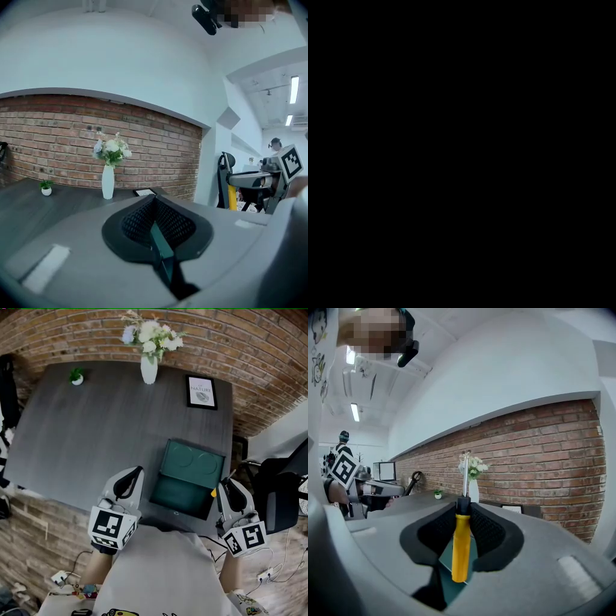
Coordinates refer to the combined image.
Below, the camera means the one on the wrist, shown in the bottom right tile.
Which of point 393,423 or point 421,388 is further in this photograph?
point 393,423

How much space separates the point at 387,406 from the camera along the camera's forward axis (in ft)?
7.52

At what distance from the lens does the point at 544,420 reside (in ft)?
1.44

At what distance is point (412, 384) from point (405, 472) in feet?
7.34

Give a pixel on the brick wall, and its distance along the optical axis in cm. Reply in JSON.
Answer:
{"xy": [541, 452], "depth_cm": 47.1}

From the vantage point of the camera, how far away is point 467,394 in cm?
67.3

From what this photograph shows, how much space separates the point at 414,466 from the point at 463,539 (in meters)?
1.85

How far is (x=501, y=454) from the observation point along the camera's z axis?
65.0cm

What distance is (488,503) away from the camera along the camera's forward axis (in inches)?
26.00

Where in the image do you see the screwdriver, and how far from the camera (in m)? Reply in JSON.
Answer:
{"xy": [460, 542], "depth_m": 0.093}

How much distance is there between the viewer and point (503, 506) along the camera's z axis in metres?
0.56

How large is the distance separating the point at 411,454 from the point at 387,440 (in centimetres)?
311.3

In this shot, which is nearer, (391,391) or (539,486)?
(539,486)

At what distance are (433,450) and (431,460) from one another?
0.15 m

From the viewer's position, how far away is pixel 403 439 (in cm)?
177.5

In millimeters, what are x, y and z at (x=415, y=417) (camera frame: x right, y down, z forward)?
(-786, -759, 1353)

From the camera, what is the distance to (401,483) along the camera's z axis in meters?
2.39

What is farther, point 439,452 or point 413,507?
point 439,452

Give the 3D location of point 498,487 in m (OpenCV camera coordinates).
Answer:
(0.284, 0.196, 0.666)
